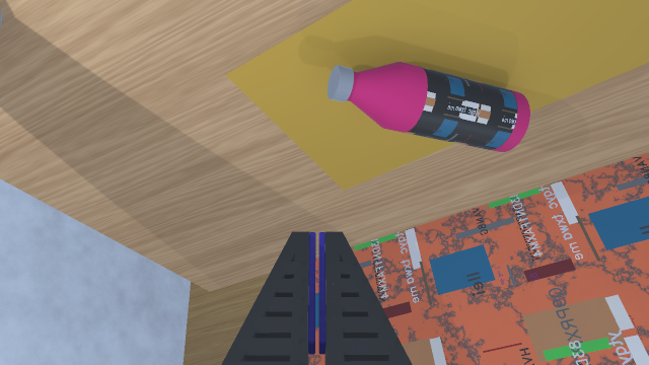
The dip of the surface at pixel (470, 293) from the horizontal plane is 90 deg.
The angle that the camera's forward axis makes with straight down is 53 deg.
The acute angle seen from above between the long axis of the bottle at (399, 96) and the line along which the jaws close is 19 deg.
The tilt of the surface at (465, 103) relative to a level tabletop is 52 deg.
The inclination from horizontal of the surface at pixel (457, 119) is 24 deg.
